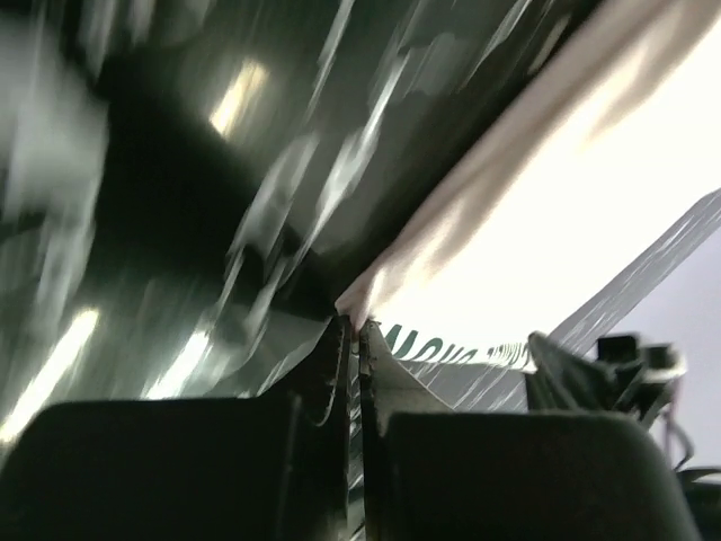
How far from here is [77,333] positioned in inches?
3.64

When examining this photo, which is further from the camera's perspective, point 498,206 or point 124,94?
point 498,206

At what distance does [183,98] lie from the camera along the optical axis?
7.4 cm

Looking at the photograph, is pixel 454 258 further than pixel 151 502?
Yes

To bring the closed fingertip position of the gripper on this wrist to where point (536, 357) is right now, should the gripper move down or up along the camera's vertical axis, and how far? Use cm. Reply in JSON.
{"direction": "down", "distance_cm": 4.2}

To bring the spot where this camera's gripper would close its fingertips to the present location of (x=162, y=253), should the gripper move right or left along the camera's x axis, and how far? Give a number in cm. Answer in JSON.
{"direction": "left", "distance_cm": 4.0}

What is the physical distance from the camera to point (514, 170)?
130 mm

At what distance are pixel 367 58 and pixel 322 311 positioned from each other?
8.1cm

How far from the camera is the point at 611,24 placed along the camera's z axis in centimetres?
11.9

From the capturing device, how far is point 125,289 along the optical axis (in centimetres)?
9.3

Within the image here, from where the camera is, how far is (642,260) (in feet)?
1.50

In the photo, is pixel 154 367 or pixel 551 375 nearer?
pixel 154 367

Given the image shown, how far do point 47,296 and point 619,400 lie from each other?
37.3 cm

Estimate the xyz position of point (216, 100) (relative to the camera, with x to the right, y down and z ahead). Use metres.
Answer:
(-0.026, -0.031, 0.077)

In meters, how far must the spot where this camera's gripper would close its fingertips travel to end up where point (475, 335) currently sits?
0.10

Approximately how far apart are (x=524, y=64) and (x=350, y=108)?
5.9 cm

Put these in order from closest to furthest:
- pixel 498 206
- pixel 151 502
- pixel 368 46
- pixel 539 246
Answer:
pixel 151 502
pixel 368 46
pixel 498 206
pixel 539 246

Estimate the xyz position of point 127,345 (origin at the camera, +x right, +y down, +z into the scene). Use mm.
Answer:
(-56, 17, 104)

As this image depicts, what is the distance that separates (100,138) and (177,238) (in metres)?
0.03

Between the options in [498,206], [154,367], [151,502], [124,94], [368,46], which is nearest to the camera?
[151,502]

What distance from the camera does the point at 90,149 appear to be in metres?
0.07

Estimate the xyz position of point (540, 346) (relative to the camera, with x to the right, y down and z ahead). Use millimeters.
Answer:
(130, 52, 319)

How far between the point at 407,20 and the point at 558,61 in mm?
57

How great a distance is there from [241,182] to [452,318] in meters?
0.12

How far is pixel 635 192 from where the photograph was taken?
8.11 inches

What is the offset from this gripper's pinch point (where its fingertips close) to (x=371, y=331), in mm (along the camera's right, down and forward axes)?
(5, -2, -19)

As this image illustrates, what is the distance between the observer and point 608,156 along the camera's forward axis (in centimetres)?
15.8
